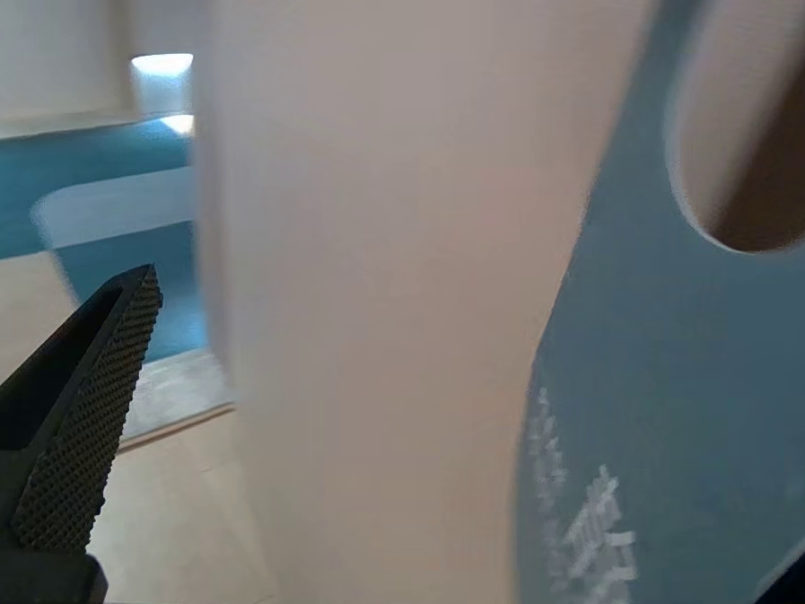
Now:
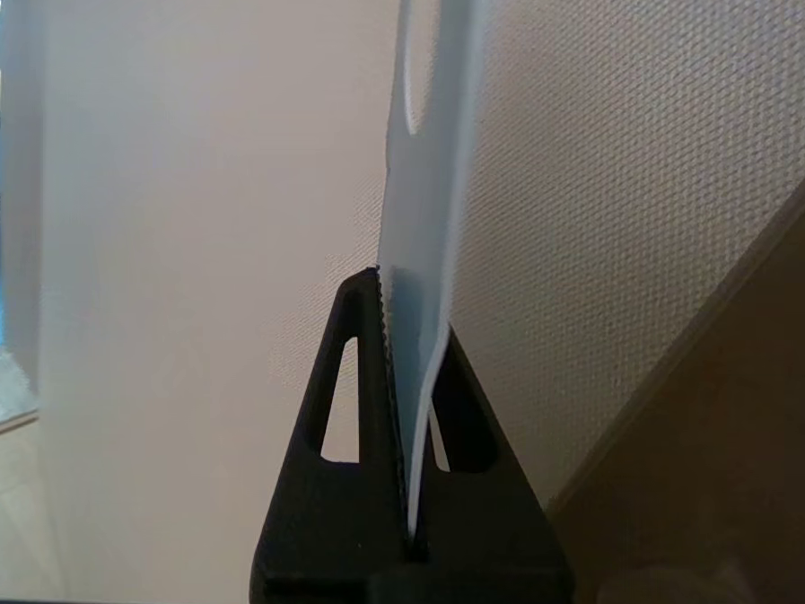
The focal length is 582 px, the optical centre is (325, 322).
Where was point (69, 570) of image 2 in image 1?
[258, 539]
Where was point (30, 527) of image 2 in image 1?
[228, 501]
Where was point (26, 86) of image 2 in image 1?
[213, 118]
